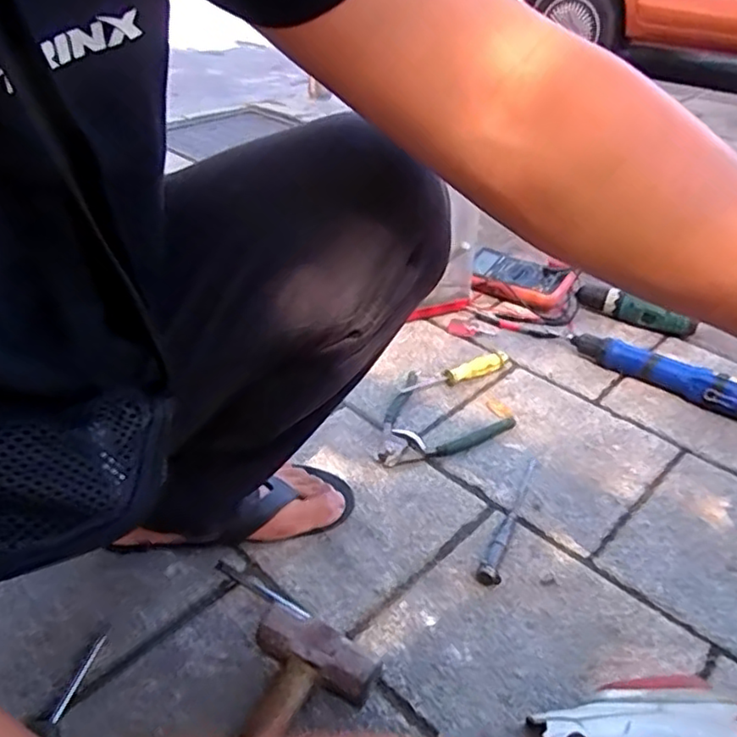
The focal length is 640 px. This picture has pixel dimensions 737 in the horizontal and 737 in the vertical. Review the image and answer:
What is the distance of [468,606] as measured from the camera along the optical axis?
2.054ft

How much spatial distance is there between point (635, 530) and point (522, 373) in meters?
0.291

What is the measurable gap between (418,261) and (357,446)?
0.415m

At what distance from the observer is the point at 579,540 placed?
69.5cm

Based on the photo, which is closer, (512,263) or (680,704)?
(680,704)

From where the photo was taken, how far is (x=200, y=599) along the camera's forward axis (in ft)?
2.042

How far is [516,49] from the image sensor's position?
0.295 m

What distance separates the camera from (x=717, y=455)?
80.0 centimetres

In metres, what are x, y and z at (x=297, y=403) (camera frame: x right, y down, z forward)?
(-0.053, 0.026, 0.480)

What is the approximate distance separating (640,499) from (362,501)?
31.9 centimetres

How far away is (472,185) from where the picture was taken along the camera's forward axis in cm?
33.0

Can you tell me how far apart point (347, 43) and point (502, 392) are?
66.7 centimetres

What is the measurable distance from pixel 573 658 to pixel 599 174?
0.464 m

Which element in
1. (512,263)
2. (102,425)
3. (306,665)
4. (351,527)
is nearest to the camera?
(102,425)

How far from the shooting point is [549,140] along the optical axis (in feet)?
0.989

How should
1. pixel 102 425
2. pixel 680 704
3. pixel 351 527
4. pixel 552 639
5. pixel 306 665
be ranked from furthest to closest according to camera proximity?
pixel 351 527
pixel 552 639
pixel 306 665
pixel 680 704
pixel 102 425

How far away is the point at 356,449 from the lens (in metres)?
0.792

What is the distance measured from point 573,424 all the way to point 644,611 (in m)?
0.272

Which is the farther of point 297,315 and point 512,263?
point 512,263

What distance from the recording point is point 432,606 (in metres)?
0.625

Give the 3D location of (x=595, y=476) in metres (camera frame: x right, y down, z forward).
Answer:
(0.272, 0.130, 0.768)

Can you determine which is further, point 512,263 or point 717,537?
point 512,263

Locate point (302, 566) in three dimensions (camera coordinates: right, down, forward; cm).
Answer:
(-6.7, 20.2, 65.5)
